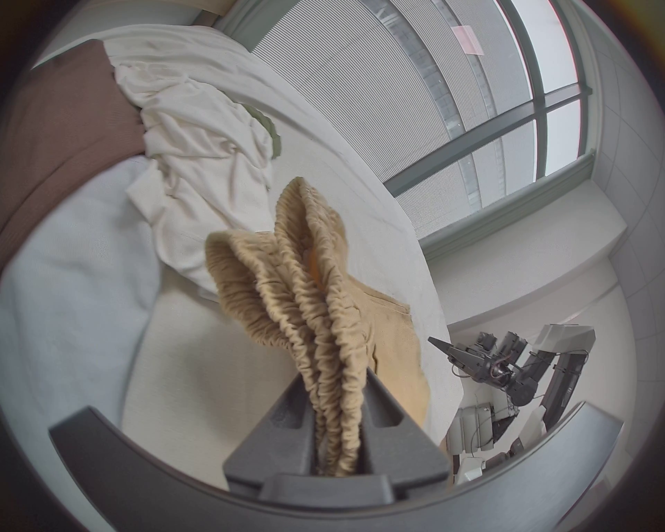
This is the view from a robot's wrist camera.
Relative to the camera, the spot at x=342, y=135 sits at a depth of 100.8 cm.
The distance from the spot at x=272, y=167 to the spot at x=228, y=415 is 32.0 cm.
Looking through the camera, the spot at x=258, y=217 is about 17.1 cm away.
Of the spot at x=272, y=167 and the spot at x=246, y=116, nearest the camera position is the spot at x=246, y=116.
